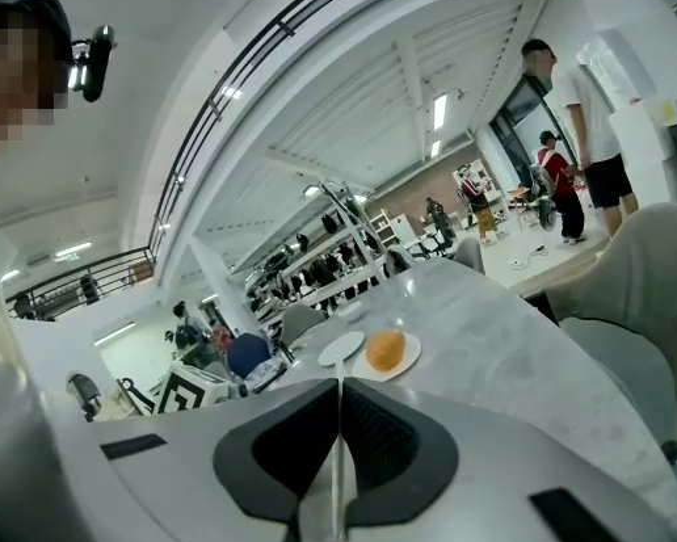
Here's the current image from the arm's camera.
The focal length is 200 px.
farther one between the plate @ (341,348) and pixel (383,133) = pixel (383,133)
farther one between pixel (403,289) and pixel (392,332) = pixel (403,289)
farther one between pixel (369,269) and pixel (490,281) = pixel (369,269)
